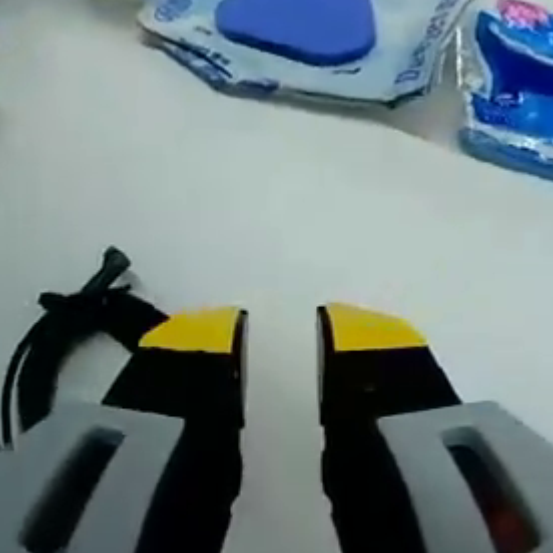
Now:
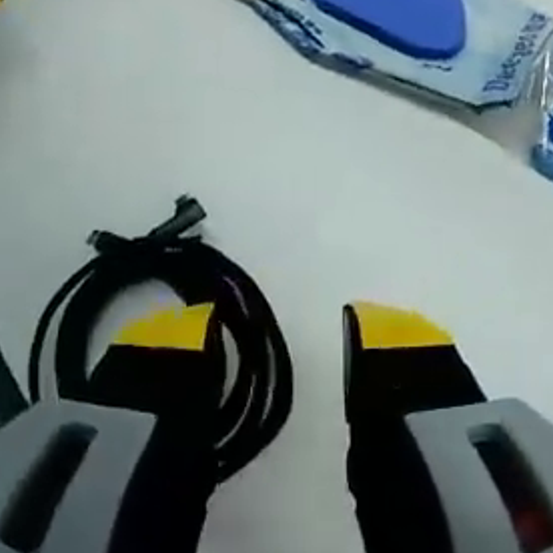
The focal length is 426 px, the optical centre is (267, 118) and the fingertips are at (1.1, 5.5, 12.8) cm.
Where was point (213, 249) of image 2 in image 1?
[136, 297]
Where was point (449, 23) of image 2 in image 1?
[358, 23]
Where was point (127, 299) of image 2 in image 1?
[81, 350]
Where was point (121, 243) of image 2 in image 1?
[61, 301]
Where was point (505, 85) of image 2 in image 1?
[416, 73]
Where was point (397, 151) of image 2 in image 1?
[314, 165]
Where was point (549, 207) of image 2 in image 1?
[490, 188]
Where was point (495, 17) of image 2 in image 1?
[409, 6]
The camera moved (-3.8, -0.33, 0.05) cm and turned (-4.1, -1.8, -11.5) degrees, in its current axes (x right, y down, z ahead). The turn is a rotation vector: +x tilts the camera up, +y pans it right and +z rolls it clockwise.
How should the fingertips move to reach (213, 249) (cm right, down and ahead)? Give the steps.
In image 1: (136, 297)
Lens distortion: too large to triangulate
Estimated depth ≈ 16.8 cm
Right of the camera ≈ -2.2 cm
Down from the camera ≈ 5.4 cm
Offset = (right, down, depth) - fingertips = (-2.2, 5.4, 16.8) - (1.1, 5.5, 12.8) = (-3.3, -0.1, 4.0) cm
Between the fingers? no
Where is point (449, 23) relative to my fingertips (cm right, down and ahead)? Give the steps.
In image 1: (358, 23)
Lens distortion: too large to triangulate
Estimated depth ≈ 23.6 cm
Right of the camera ≈ 11.0 cm
Down from the camera ≈ -5.8 cm
Offset = (right, down, depth) - fingertips = (11.0, -5.8, 23.6) - (1.1, 5.5, 12.8) = (9.9, -11.3, 10.8) cm
Between the fingers? no
